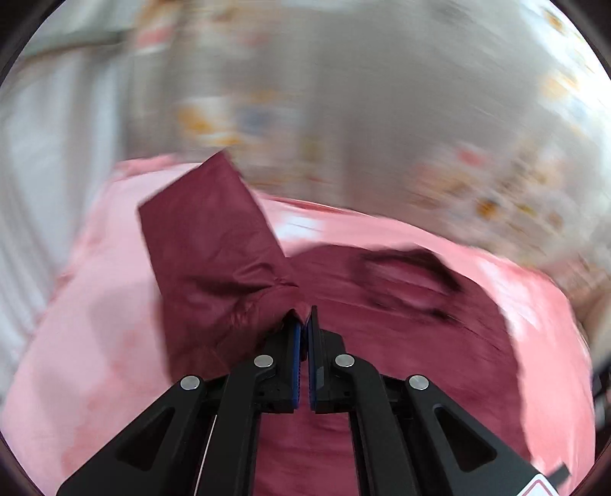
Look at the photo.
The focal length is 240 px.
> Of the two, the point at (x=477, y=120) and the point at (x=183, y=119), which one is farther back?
The point at (x=183, y=119).
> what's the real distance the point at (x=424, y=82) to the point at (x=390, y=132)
12.4 centimeters.
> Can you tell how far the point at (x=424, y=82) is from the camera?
29.2 centimeters.
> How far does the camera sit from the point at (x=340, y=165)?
47.1 centimeters.
